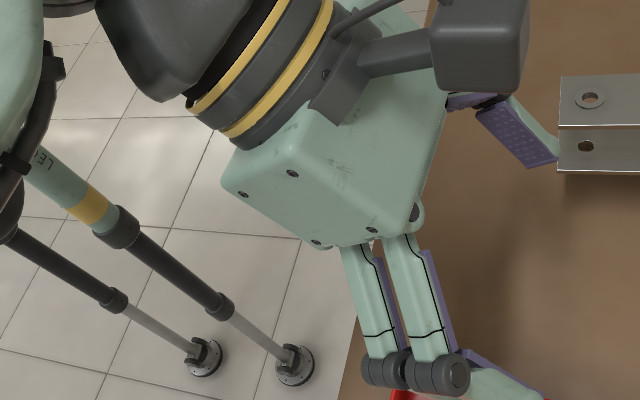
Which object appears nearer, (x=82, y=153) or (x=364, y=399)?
(x=364, y=399)

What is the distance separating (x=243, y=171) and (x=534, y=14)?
1.413 ft

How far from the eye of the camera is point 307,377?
125.8cm

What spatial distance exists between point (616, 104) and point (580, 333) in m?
0.145

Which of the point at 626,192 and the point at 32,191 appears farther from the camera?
the point at 32,191

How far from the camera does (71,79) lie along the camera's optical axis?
234.8 centimetres

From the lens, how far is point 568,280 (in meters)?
0.368

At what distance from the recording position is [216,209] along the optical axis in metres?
1.658

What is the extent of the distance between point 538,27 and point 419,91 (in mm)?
362

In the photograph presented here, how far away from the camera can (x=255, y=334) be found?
3.582 ft

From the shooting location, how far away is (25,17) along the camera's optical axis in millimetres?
138

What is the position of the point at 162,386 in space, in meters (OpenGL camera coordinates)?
(-0.405, -0.480, -1.389)

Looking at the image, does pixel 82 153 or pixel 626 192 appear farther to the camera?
pixel 82 153

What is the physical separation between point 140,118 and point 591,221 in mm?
1892

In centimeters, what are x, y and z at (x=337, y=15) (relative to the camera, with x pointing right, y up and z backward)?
(0.6, 6.1, -18.0)

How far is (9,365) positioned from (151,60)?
1.749 meters

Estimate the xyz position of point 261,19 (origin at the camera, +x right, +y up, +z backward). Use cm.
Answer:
(-1.8, 5.5, -16.6)

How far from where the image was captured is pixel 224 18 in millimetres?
159

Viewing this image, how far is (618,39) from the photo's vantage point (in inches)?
18.26

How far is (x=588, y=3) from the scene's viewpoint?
497mm

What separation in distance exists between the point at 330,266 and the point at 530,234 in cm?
104.2

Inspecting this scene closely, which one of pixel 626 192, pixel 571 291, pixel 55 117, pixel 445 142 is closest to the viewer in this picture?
pixel 571 291

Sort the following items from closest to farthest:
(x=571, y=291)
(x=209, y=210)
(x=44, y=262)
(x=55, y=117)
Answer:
(x=571, y=291) → (x=44, y=262) → (x=209, y=210) → (x=55, y=117)
